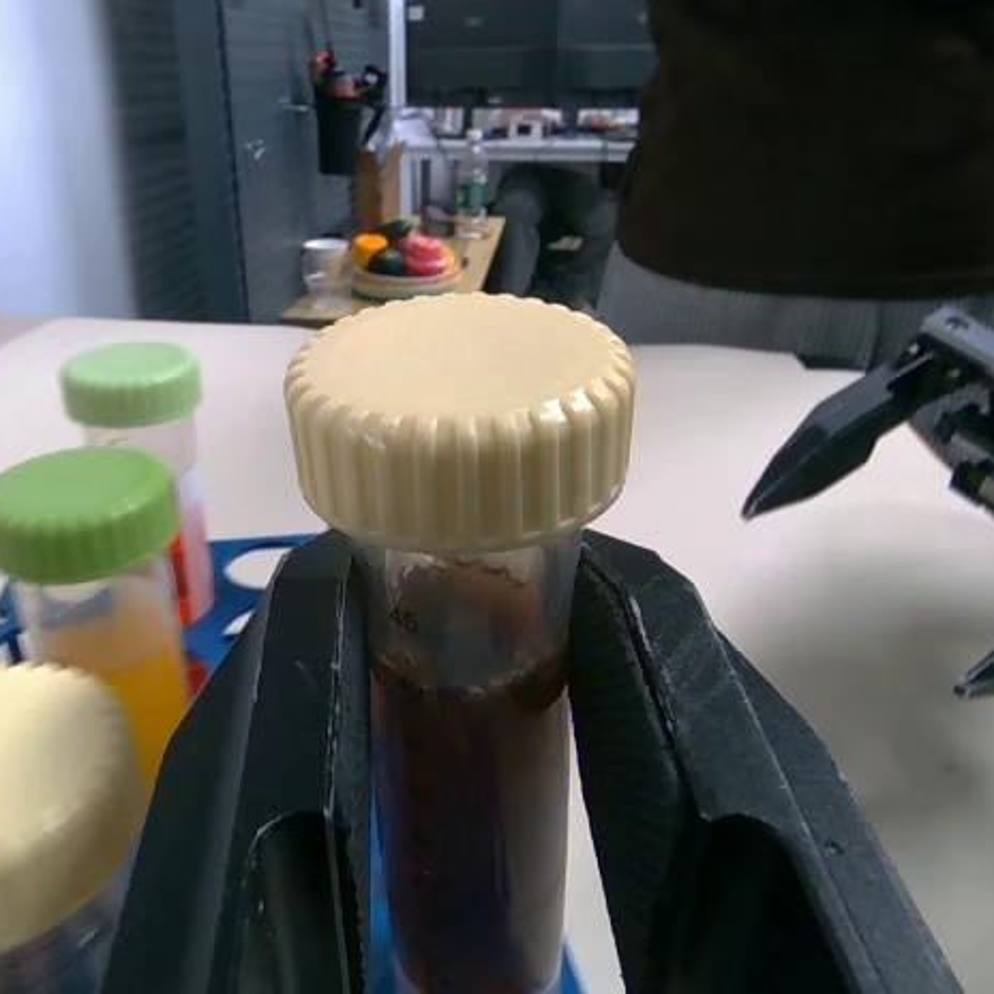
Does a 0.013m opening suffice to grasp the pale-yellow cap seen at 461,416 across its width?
No.
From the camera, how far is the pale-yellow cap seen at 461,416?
0.068m.
